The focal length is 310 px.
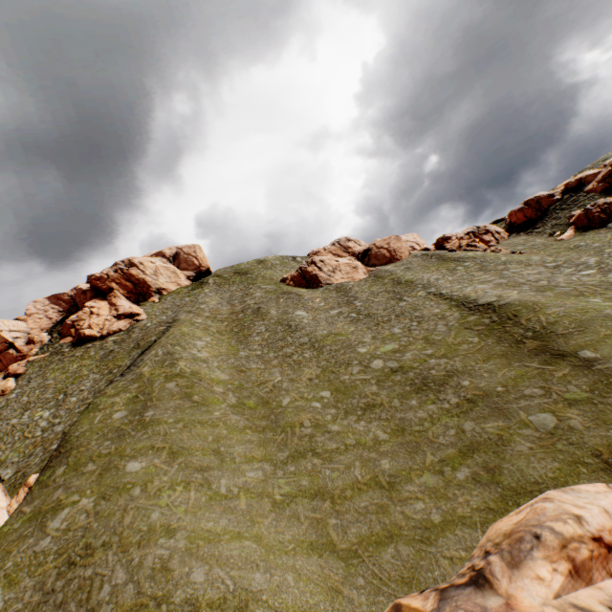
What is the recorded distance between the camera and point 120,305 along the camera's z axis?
198 feet

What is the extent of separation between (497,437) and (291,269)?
203 ft

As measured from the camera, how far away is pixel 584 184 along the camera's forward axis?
51.1 meters

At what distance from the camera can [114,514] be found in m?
15.8

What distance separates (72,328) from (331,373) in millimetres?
53831

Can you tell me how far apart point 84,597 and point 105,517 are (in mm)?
3742

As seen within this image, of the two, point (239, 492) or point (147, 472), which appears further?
point (147, 472)

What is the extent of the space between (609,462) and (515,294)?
1911 centimetres

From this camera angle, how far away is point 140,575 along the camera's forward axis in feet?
41.0

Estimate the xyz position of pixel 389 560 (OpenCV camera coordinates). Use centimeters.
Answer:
(358, 1089, 1308)

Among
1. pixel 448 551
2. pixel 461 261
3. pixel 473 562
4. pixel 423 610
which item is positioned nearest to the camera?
pixel 423 610

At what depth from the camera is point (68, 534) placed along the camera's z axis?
15422mm

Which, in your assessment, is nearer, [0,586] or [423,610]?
[423,610]

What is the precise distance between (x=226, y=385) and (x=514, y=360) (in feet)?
78.7

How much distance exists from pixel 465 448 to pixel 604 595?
27.2ft

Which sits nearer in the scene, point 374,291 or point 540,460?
point 540,460

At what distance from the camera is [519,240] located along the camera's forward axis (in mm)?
51562

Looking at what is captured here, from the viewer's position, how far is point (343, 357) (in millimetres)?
30953

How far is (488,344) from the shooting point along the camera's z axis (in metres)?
25.1

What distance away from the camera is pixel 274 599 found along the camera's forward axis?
38.0 feet

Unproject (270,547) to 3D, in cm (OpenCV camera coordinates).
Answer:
(-161, 1081, 1370)

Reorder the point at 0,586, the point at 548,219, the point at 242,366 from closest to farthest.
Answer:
the point at 0,586 → the point at 242,366 → the point at 548,219

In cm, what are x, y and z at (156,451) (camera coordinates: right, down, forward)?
(-993, 968, 2031)
